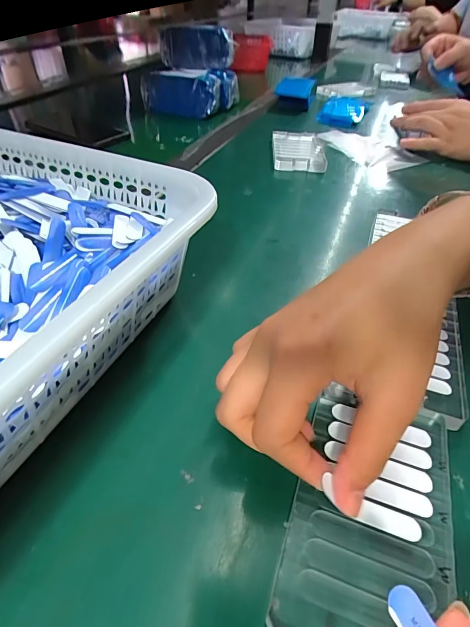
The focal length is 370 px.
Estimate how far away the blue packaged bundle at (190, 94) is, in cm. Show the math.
Edge pixels: (141, 94), (239, 94)
Actual span ≈ 18.4 cm
Apparent span = 239 − 141 = 98 px
Distance = focal length × actual span ÷ apparent span = 370 × 18.4 ÷ 98 = 69.5 cm
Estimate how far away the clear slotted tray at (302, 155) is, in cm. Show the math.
Edge pixels: (272, 152), (325, 152)
Actual span ≈ 7.5 cm
Apparent span = 325 − 272 = 53 px
Distance = focal length × actual span ÷ apparent span = 370 × 7.5 ÷ 53 = 52.4 cm
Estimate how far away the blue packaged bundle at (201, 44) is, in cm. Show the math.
Edge pixels: (160, 47), (234, 47)
Actual span ≈ 13.7 cm
Apparent span = 234 − 160 = 74 px
Distance = focal length × actual span ÷ apparent span = 370 × 13.7 ÷ 74 = 68.5 cm
